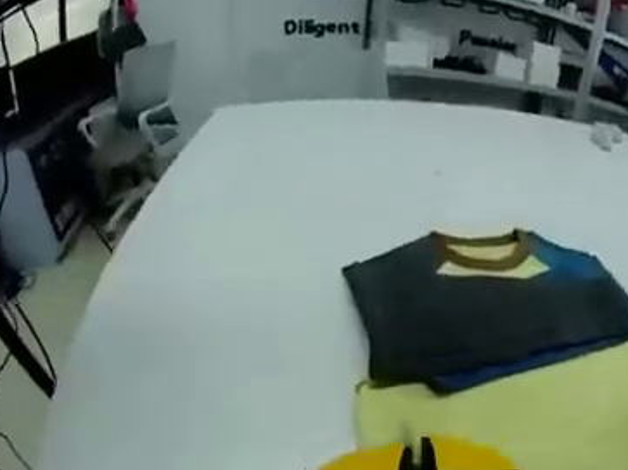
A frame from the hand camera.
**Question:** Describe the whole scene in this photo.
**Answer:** A large white table fills most of the view, with a dark shirt with a brown collar lying on it next to some yellow fabric. Behind it are shelves holding various items and a pale surface with the word "Diligent", while an office chair stands to the left. A rounded yellow-orange shape is visible at the bottom edge.

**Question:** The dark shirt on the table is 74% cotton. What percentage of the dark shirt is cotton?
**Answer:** The dark shirt is 74% cotton.

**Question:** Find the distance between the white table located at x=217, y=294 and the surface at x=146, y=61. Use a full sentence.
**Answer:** The real-world distance between the white table located at x=217, y=294 and the surface at x=146, y=61 is approximately 202.2 cm.

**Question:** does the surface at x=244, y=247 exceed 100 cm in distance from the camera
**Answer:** No

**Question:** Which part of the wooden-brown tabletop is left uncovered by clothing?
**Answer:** The tabletop is actually white, and its left and far parts are free of clothing.

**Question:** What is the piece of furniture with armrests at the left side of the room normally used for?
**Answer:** Sitting on

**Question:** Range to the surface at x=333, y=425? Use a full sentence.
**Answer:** Looking through the camera, the surface at x=333, y=425 is about 25.2 cm away.

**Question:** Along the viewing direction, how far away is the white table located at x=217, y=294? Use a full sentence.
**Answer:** The white table located at x=217, y=294 has a depth from the camera of 38.2 cm.

